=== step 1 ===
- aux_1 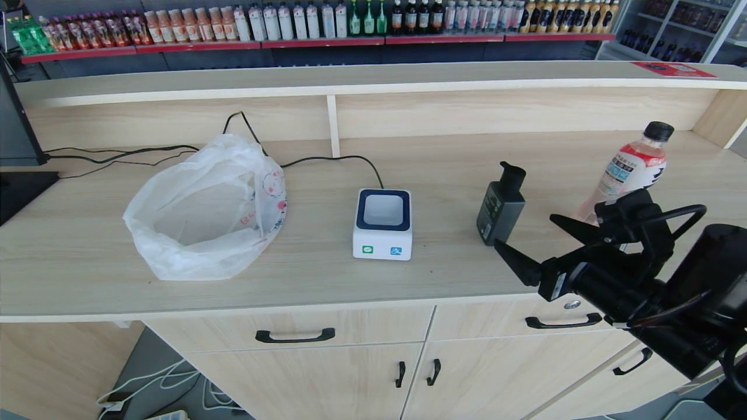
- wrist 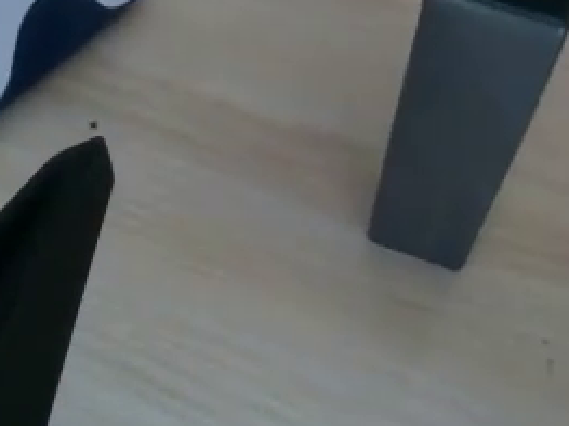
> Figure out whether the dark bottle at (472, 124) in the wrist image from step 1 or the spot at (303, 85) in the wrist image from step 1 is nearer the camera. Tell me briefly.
The dark bottle at (472, 124) in the wrist image from step 1 is nearer the lens.
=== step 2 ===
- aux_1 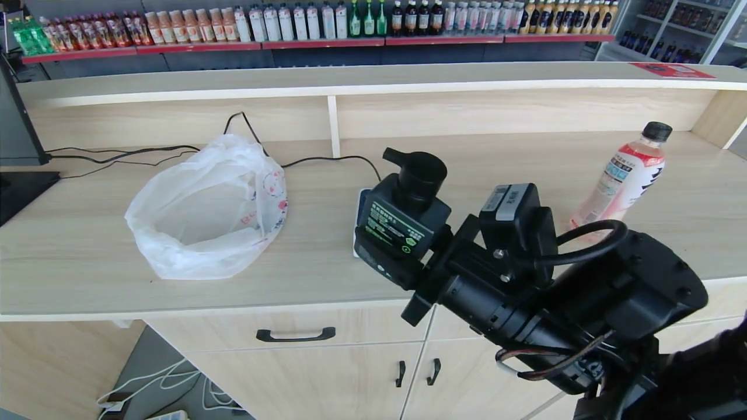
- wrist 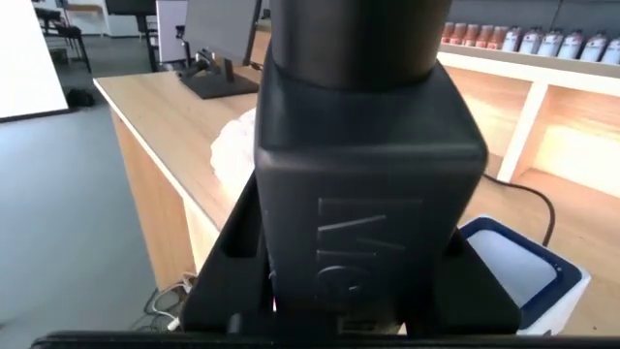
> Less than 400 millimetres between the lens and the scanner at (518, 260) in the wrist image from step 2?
yes
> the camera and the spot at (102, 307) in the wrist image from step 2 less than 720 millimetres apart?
no
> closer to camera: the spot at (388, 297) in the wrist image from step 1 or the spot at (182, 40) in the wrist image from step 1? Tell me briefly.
The spot at (388, 297) in the wrist image from step 1.
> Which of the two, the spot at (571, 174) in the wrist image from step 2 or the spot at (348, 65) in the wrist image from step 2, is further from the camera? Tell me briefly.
The spot at (571, 174) in the wrist image from step 2 is the farther one.
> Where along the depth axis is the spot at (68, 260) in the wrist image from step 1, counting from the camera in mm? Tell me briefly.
Roughly 104 millimetres.
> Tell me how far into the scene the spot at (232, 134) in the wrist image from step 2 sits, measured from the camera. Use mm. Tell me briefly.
Estimated at 419 millimetres.
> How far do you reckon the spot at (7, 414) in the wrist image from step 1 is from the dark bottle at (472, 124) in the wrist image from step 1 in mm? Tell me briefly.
Close to 121 millimetres.
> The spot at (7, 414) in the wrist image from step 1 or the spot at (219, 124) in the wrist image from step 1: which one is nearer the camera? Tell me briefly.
The spot at (7, 414) in the wrist image from step 1 is nearer.
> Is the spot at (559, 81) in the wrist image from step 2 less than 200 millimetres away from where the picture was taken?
no
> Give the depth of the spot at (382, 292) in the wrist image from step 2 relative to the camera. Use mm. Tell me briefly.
Estimated at 73 millimetres.
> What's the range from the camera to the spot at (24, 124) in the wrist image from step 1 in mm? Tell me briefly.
Roughly 253 millimetres.
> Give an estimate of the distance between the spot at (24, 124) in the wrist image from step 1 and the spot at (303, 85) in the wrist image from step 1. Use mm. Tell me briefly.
Somewhere around 101 millimetres.
